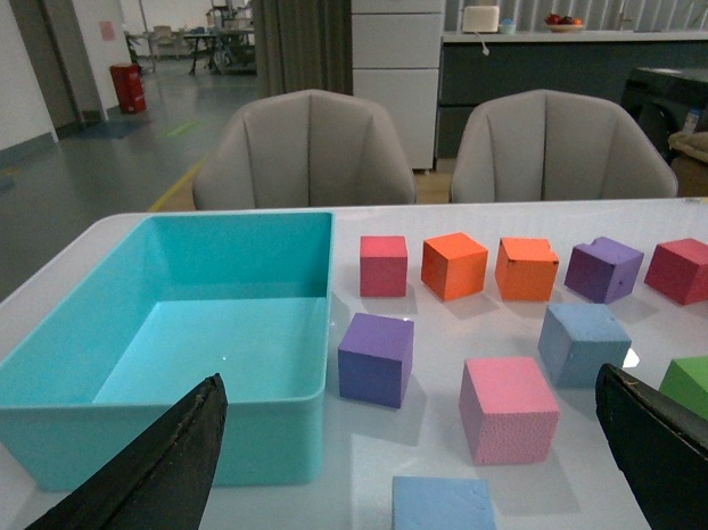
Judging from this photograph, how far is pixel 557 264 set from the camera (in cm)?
54.4

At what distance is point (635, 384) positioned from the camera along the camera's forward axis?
0.088 meters

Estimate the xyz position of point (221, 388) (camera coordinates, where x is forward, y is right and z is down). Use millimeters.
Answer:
(99, -29, 27)

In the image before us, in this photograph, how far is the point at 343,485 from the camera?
35.8cm

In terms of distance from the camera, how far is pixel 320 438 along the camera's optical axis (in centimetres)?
33.4

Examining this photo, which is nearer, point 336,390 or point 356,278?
point 336,390

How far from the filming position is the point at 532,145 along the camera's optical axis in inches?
42.48

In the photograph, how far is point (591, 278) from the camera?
565 mm

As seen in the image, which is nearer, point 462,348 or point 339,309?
point 462,348

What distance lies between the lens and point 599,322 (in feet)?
1.413

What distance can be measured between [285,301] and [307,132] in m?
0.590

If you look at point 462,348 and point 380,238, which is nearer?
point 462,348

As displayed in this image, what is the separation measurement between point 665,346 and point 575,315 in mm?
145

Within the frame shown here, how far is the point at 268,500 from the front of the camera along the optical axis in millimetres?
347

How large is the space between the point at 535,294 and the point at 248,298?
0.366 meters

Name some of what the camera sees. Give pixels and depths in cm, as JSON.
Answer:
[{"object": "blue block", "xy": [584, 341], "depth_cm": 41.0}]

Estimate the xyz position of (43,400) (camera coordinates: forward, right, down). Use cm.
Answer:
(36.6, -25.3, 11.1)

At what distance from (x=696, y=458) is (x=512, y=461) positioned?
1.079 feet
